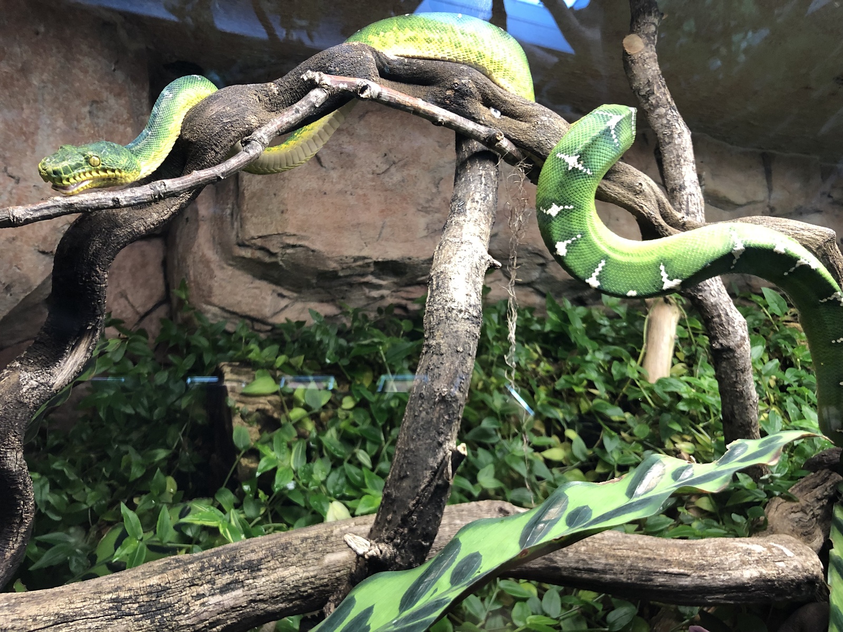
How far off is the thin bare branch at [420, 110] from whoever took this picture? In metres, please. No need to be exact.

approximately 0.35m

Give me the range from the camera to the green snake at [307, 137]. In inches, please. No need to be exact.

approximately 16in

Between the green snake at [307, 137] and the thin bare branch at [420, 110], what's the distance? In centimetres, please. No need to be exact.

approximately 9cm

